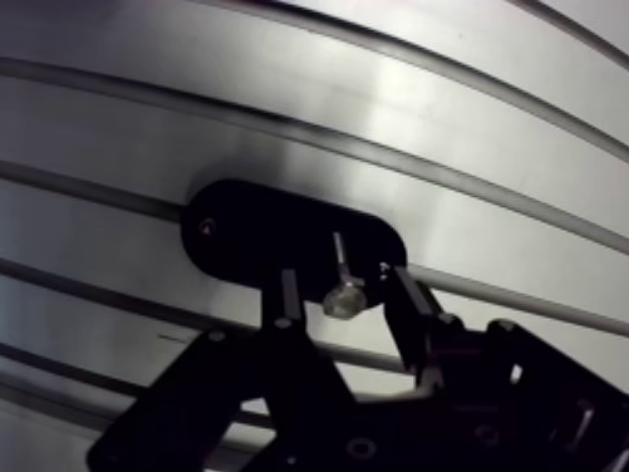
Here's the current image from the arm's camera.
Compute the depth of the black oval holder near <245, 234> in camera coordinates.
21.0 centimetres
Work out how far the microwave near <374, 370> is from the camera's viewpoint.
I don't see a microwave.
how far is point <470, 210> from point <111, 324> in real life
18.7 centimetres
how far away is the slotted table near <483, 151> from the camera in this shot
22.3 centimetres
